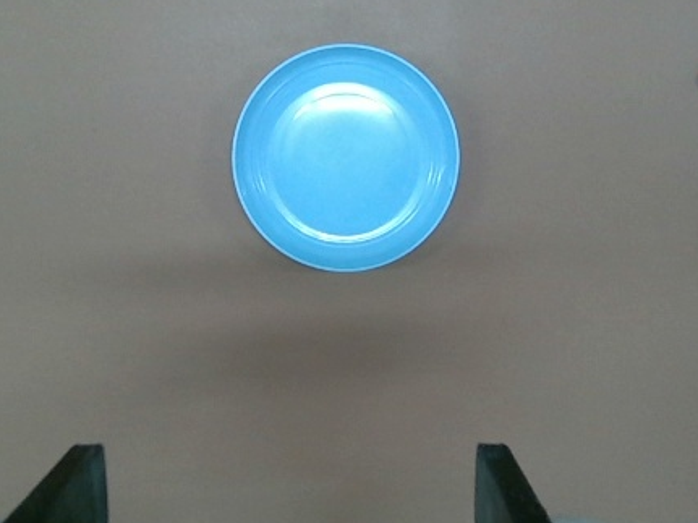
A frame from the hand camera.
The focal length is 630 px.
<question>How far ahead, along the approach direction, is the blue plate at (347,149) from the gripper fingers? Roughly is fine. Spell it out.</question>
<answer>sixteen inches</answer>
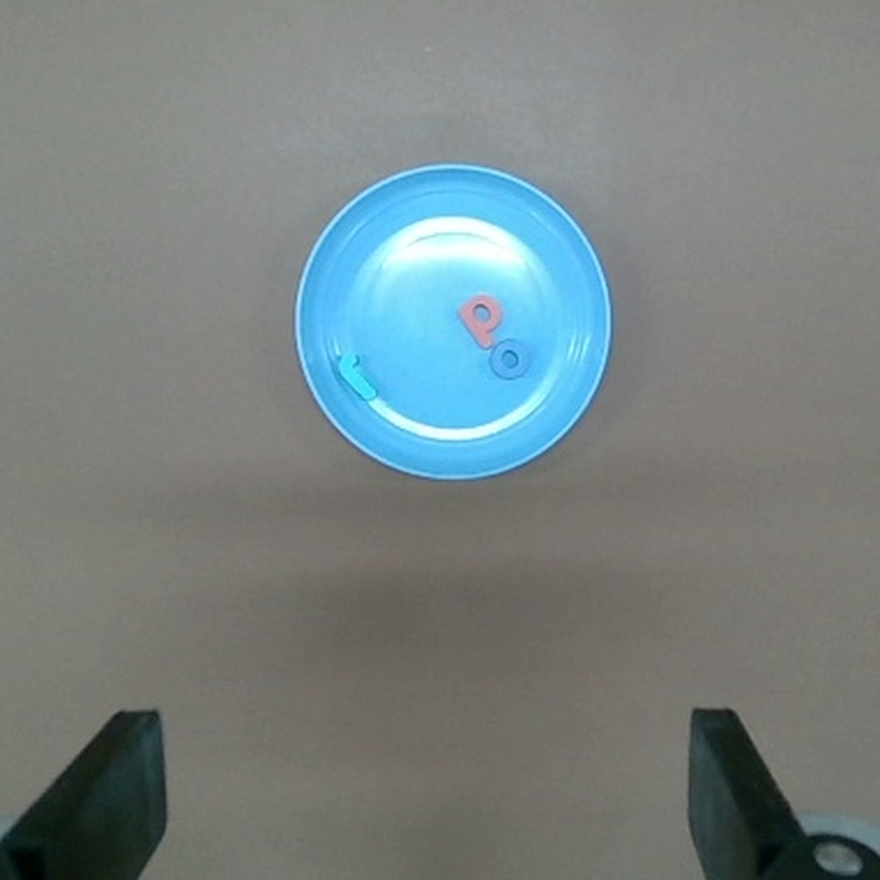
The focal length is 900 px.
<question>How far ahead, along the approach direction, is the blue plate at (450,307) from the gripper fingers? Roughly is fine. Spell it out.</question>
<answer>seventeen inches</answer>
